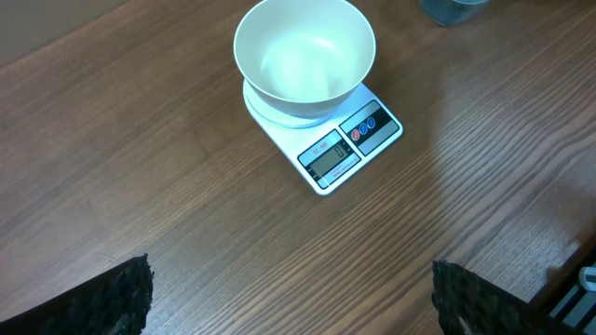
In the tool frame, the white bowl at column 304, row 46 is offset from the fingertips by 9 mm to the right, 39 mm up and 385 mm forward.
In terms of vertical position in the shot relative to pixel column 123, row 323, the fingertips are further up.
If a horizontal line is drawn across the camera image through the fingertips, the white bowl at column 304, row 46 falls above it.
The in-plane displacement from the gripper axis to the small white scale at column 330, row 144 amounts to 41 mm to the right and 74 mm down.
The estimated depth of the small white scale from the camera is 397 mm.
